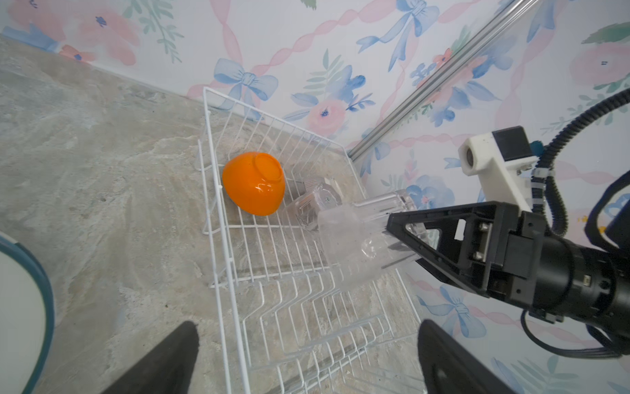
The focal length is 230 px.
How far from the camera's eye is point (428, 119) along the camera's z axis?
755 millimetres

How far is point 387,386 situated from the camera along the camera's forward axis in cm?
42.4

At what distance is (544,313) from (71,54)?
2.167 ft

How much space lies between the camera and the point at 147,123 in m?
0.37

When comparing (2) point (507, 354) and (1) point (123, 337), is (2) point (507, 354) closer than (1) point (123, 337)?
No

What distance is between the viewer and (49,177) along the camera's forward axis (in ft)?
0.82

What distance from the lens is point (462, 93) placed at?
69.4 centimetres

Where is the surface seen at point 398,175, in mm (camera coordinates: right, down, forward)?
(289, -68, 810)

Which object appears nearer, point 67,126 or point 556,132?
point 67,126

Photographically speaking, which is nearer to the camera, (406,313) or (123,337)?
(123,337)

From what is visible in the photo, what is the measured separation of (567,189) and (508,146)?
0.52 metres

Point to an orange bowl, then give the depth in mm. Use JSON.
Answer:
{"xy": [253, 182], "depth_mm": 360}

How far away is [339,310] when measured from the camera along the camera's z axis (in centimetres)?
44.1

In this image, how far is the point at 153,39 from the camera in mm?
379

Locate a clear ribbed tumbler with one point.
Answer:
[354, 246]

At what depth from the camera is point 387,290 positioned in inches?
23.06

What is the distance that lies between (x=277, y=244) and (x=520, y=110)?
2.242 ft

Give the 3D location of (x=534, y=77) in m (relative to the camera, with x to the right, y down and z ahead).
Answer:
(0.542, -0.276, 0.590)

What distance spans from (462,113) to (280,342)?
74.0 centimetres
